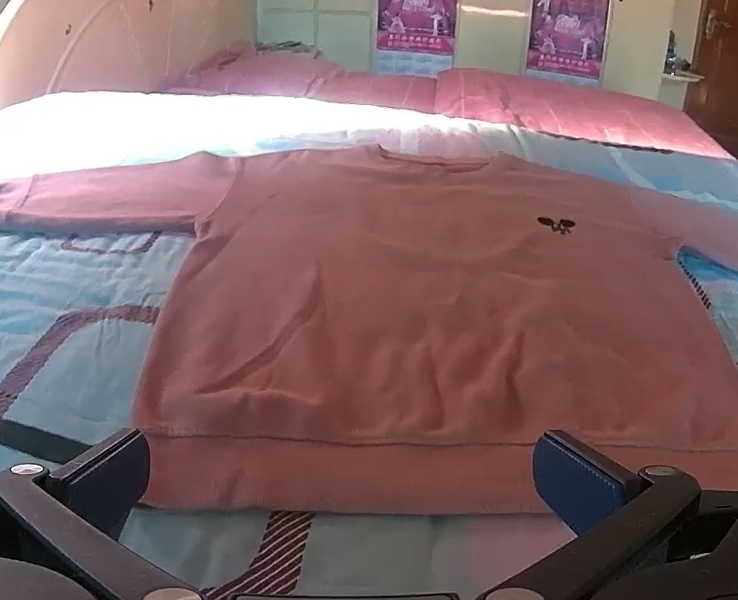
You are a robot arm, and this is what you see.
The spot at <731, 513> has a depth from the camera of 83 mm.
Relative to the camera, the spot at <589, 188> sits at a depth of 700 mm.
The depth gap between the spot at <476, 544> and the farther spot at <25, 49> is 736 mm.
Depth-wise, the spot at <309, 70> exceeds the spot at <395, 535> by 1855 mm.
The spot at <446, 541> appears at a camera distance of 302 mm.
